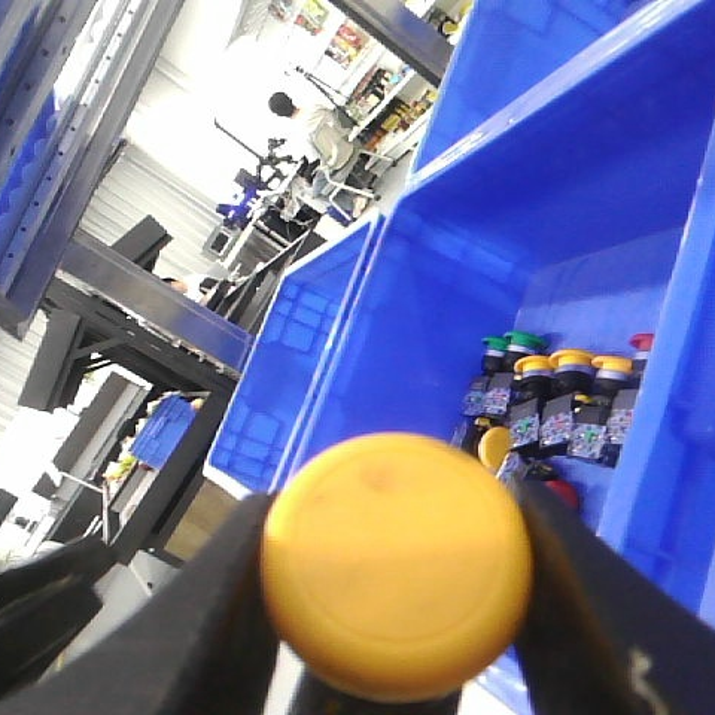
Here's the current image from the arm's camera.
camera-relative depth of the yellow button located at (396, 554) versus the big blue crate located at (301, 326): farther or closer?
closer

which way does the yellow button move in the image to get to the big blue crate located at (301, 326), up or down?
up

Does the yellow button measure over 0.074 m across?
no

